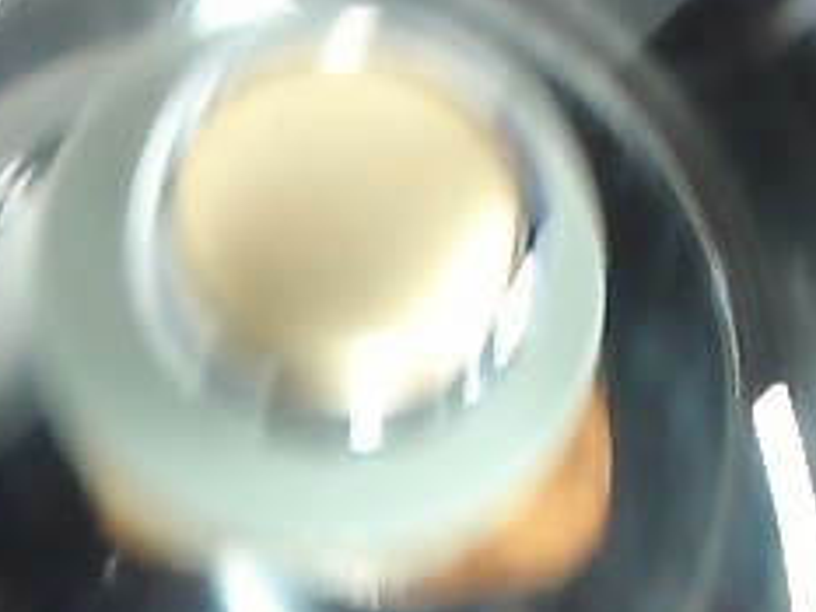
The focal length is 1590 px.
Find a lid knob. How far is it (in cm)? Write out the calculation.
Pixel: (337, 302)
Edges: (214, 113), (482, 348)
Size in pixels = sqrt((482 - 214)^2 + (348 - 113)^2) = 356 px
Physical size: about 3.9 cm
Distance from the camera = focal length * physical size / size in pixels = 1590 * 3.9 / 356 = 17.4 cm
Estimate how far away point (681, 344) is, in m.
0.33
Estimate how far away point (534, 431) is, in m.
0.19
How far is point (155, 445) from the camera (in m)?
0.19
